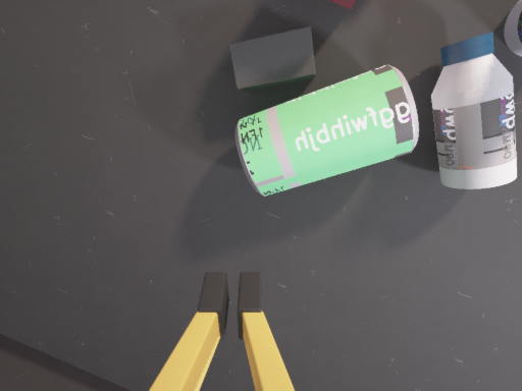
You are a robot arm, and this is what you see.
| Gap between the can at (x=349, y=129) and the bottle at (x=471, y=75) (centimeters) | 2.3 |
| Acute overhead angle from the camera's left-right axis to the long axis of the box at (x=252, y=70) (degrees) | 10 |
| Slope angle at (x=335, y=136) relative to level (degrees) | 0 |
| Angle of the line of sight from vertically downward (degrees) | 20 |
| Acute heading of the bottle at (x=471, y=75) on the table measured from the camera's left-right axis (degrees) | 74 |
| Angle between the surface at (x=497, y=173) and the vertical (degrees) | 85 |
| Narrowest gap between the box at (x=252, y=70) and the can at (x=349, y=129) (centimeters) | 1.1 |
